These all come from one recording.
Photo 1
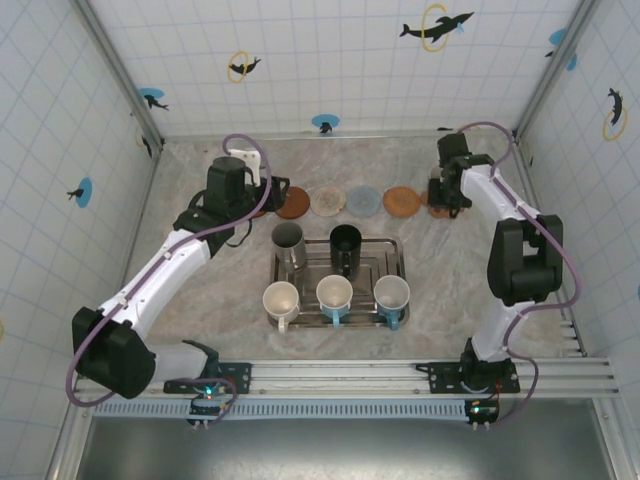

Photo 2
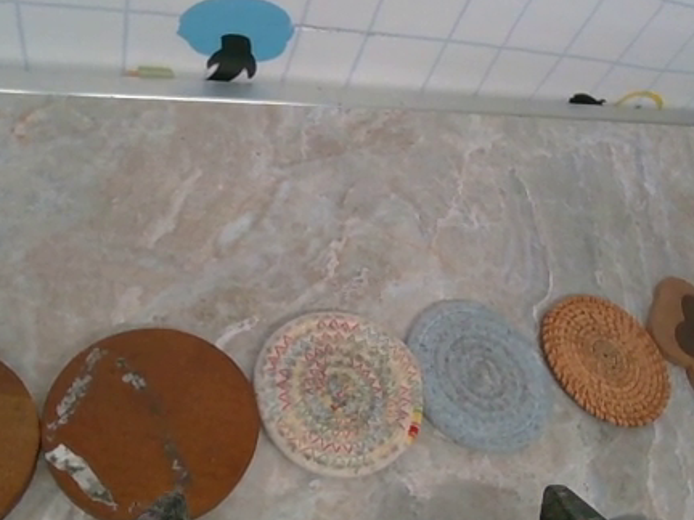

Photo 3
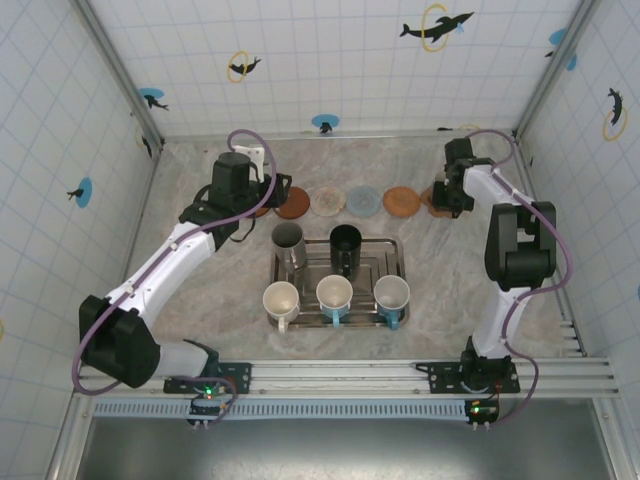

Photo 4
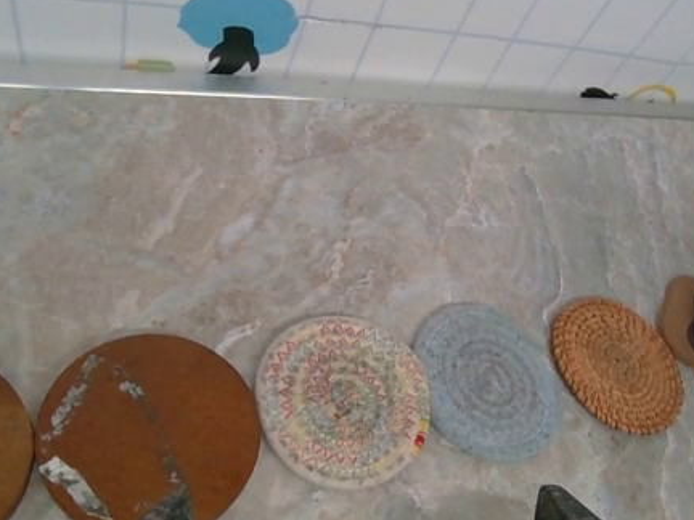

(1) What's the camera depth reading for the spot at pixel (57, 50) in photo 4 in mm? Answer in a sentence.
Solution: The depth of the spot at pixel (57, 50) in photo 4 is 472 millimetres.
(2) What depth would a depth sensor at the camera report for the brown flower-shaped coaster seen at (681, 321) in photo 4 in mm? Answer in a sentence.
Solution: From where the picture was taken, the brown flower-shaped coaster seen at (681, 321) in photo 4 is about 483 millimetres away.
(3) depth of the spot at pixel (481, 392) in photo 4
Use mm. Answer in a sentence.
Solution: The range from the camera to the spot at pixel (481, 392) in photo 4 is 391 millimetres.
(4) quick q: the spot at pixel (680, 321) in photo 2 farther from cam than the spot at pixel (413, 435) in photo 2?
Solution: Yes.
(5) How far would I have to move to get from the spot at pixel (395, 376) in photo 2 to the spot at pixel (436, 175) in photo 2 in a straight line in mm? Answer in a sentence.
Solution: The estimated distance from the spot at pixel (436, 175) in photo 2 to the spot at pixel (395, 376) in photo 2 is 201 millimetres.
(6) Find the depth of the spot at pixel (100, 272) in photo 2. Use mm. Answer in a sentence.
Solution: The spot at pixel (100, 272) in photo 2 has a depth from the camera of 380 millimetres.
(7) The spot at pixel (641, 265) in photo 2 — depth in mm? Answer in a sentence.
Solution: Seen from the camera, the spot at pixel (641, 265) in photo 2 lies at a depth of 537 millimetres.
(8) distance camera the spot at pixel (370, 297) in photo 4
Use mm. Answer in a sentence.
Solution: Along the camera's viewing axis, the spot at pixel (370, 297) in photo 4 is 416 millimetres out.
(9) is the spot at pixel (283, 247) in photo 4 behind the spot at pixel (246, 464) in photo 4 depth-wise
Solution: Yes.
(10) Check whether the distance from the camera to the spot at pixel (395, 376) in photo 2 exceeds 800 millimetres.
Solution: No.
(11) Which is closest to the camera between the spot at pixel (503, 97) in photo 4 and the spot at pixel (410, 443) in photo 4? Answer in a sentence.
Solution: Of the spot at pixel (503, 97) in photo 4 and the spot at pixel (410, 443) in photo 4, the camera is closer to the spot at pixel (410, 443) in photo 4.
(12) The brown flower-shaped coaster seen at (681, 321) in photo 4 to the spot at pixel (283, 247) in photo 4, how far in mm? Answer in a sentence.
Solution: The actual distance between the brown flower-shaped coaster seen at (681, 321) in photo 4 and the spot at pixel (283, 247) in photo 4 is close to 315 millimetres.
